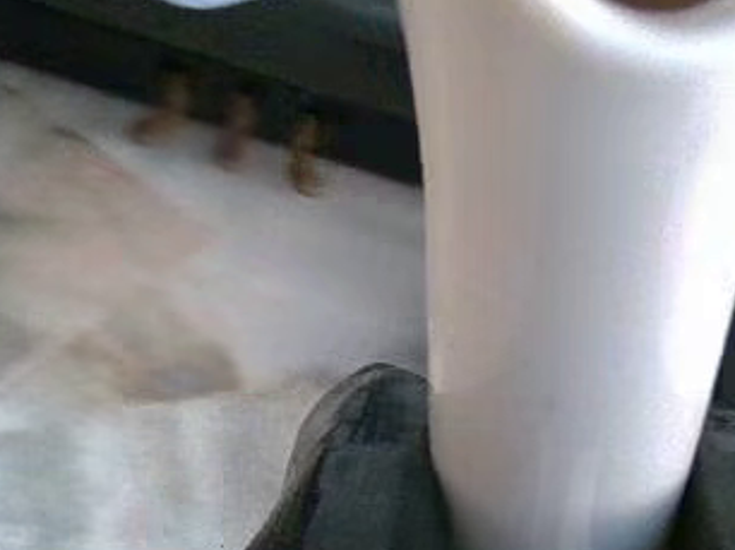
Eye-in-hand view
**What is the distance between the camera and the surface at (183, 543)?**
approx. 32 in

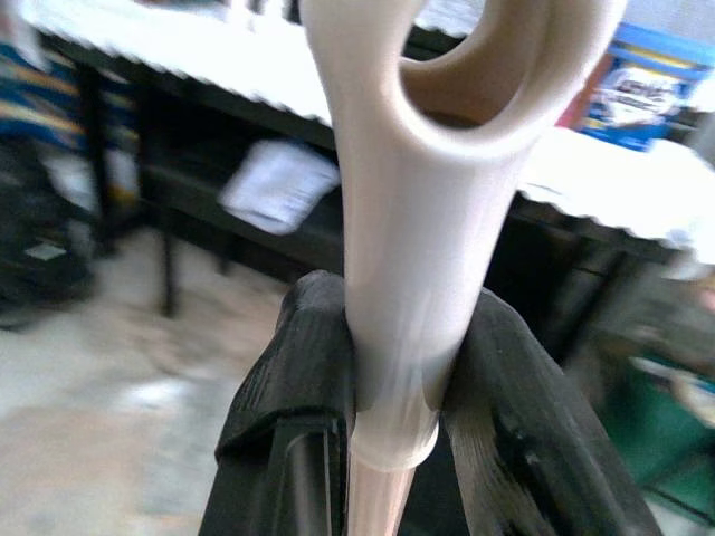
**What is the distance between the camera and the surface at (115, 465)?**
approx. 34 in

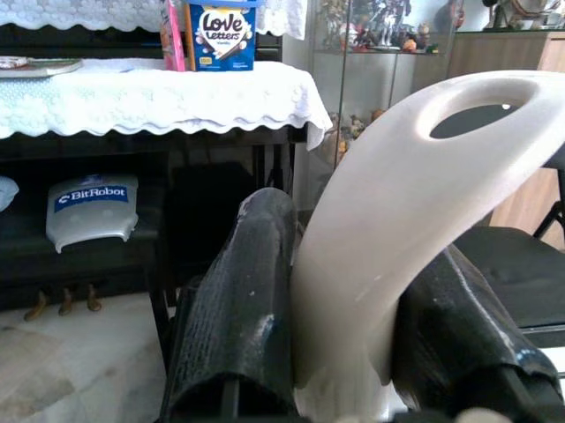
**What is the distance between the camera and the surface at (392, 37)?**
approx. 45 in

